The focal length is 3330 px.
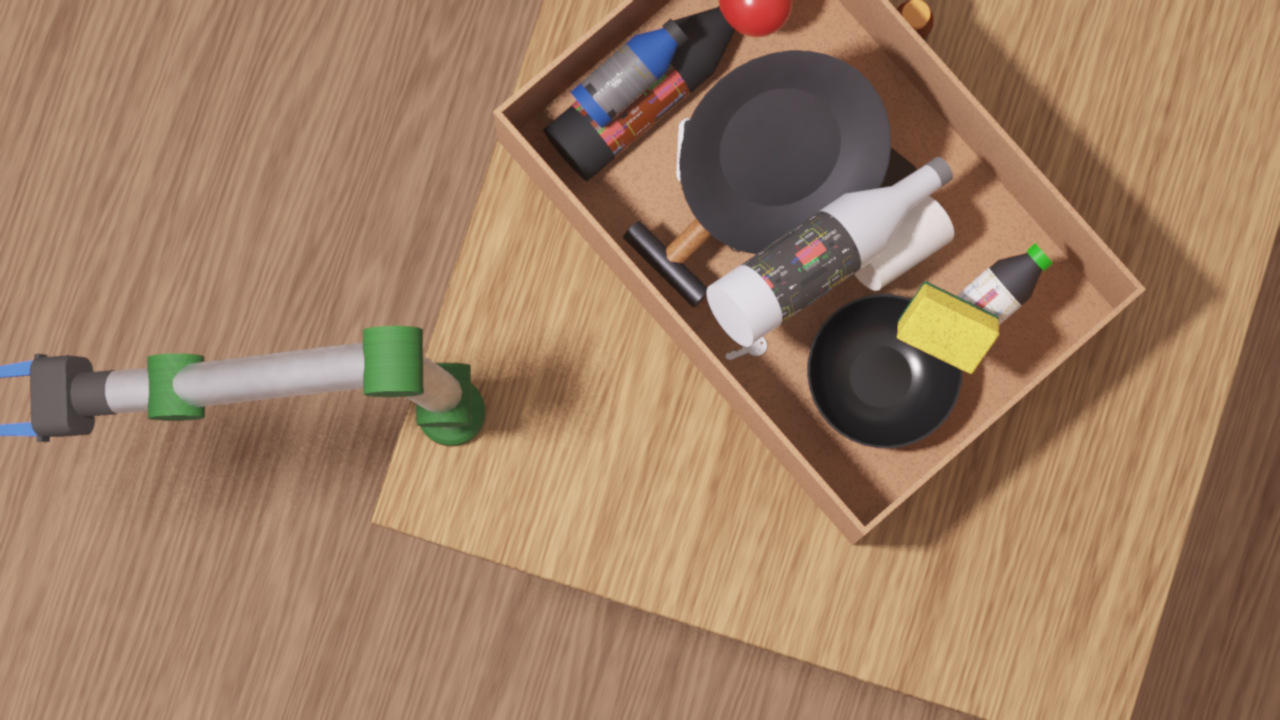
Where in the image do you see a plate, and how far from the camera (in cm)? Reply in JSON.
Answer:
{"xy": [781, 146], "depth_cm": 356.4}

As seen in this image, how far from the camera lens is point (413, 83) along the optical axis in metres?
4.60

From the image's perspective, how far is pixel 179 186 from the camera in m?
4.58

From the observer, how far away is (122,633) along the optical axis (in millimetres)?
4506

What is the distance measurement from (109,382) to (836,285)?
0.77 m

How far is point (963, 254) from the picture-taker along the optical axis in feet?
12.18

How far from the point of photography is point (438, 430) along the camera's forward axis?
3.65 m

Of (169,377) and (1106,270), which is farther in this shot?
(1106,270)

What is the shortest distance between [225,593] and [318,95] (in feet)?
2.29

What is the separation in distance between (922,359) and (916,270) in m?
0.10

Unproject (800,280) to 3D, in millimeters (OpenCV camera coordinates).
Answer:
(169, -84, 3495)

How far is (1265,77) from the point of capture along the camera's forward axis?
3.74 metres

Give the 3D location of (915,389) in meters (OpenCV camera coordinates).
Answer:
(0.306, 0.033, 3.688)

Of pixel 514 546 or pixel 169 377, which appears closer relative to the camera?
pixel 169 377

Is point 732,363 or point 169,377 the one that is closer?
point 169,377

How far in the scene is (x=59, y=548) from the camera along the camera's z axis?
4.52 meters

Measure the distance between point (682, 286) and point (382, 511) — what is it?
417 mm

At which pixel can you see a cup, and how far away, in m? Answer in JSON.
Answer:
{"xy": [909, 244], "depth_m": 3.606}

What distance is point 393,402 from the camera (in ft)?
14.92
